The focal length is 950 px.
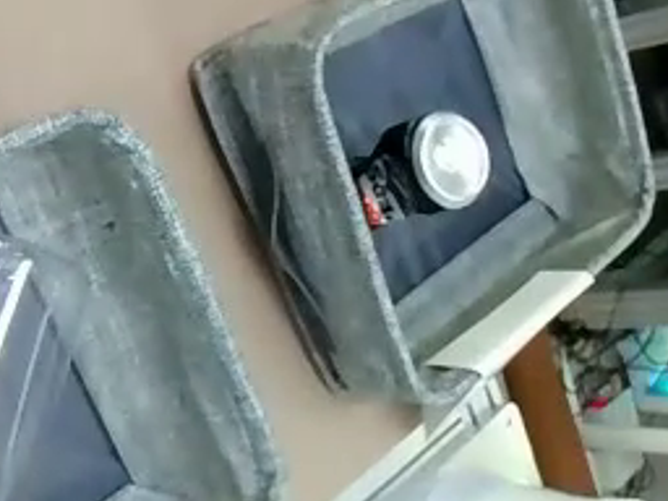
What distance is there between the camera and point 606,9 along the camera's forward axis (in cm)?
62.8

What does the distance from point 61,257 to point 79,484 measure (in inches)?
4.65

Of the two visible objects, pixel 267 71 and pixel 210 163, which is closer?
pixel 267 71

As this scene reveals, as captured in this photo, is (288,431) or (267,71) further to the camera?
(288,431)

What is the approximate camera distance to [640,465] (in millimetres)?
2294

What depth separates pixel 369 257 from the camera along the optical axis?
1.573 ft

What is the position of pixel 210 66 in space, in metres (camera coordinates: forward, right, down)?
(0.521, -0.068, -0.104)

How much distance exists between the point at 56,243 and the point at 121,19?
14.0 centimetres

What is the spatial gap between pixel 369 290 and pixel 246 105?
0.119 m

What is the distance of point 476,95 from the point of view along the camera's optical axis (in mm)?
677

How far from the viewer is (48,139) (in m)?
0.409

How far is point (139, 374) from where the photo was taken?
46.4 centimetres

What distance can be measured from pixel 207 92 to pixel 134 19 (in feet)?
0.190

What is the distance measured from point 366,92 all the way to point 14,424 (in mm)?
310

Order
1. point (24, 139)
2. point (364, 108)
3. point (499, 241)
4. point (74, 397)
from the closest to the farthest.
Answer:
point (24, 139) → point (74, 397) → point (364, 108) → point (499, 241)

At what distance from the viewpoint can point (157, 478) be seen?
48.1 centimetres

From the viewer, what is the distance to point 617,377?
2346 mm

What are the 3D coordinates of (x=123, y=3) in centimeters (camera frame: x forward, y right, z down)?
(50.7, -11.4, -13.9)

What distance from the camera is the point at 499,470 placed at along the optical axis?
2.877ft

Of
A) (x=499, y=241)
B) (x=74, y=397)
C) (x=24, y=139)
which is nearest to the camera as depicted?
(x=24, y=139)

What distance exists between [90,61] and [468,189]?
0.697 ft

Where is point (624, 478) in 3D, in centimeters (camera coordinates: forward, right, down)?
(226.5, 74.2, 55.7)

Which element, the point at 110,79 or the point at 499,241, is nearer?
the point at 110,79
